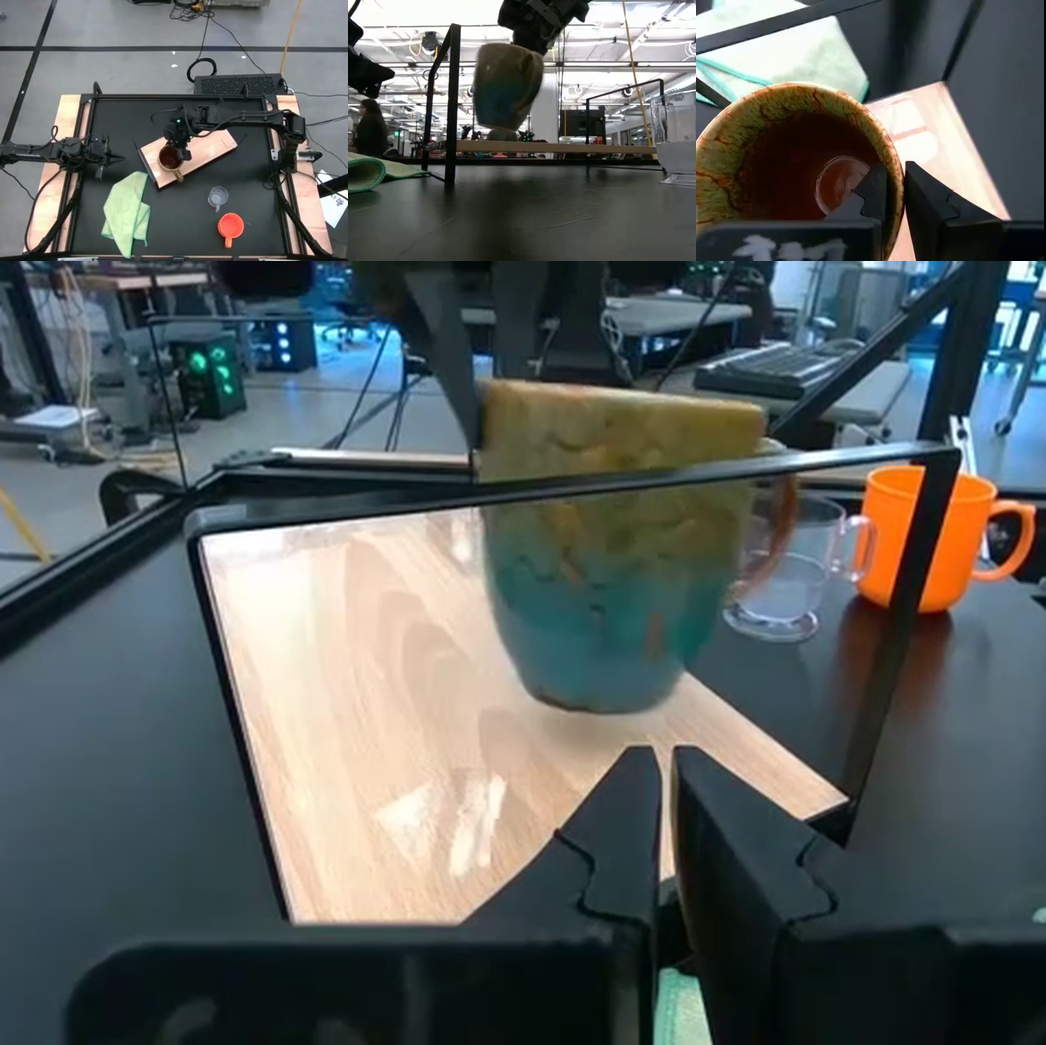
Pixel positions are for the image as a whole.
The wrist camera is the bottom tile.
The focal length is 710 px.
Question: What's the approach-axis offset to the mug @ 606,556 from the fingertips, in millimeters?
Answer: 119mm

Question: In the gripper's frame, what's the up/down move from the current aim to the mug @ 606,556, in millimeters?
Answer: up 11mm

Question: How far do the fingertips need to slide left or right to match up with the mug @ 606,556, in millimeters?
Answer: left 9mm

